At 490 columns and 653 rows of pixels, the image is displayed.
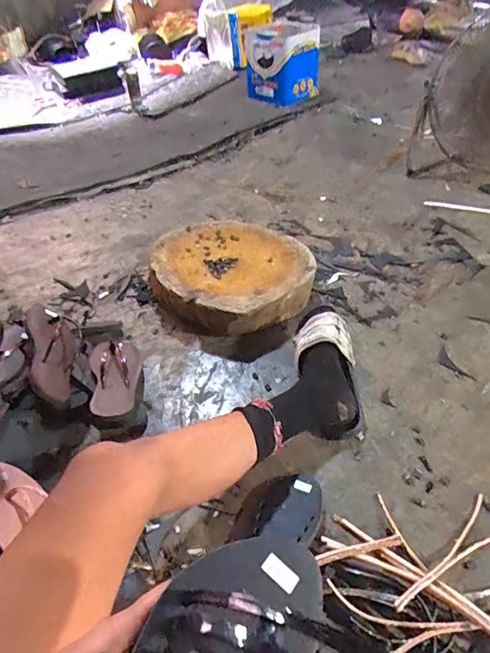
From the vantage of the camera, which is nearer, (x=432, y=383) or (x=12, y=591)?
(x=12, y=591)

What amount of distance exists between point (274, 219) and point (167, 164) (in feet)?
1.348

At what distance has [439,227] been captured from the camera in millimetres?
1187

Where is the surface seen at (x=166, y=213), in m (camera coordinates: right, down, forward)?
(-0.232, -0.333, 1.308)

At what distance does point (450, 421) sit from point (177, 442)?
1.563 feet

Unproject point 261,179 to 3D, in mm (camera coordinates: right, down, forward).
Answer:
(52, -464, 1396)

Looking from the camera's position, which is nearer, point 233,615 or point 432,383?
point 233,615

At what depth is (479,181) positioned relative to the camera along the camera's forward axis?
4.390 ft

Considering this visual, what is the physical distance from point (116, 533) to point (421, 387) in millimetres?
582

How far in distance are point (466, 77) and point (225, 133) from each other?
2.610ft

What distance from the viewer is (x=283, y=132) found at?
1.679 metres

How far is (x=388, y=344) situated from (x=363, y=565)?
1.418 ft

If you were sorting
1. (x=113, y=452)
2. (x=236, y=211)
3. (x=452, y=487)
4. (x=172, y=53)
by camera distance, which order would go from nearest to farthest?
(x=113, y=452) < (x=452, y=487) < (x=236, y=211) < (x=172, y=53)

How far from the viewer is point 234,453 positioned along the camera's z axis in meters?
0.583

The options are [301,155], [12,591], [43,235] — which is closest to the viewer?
[12,591]

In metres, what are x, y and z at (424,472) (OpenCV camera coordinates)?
(0.275, 0.224, 0.680)

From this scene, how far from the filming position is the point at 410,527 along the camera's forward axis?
2.027 ft

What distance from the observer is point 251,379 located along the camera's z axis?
0.825 meters

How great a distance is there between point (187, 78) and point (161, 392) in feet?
6.387

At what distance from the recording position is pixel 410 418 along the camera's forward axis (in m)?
0.752

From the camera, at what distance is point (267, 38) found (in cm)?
171.0

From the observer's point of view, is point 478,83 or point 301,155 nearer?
point 478,83

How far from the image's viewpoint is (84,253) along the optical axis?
111.4 centimetres
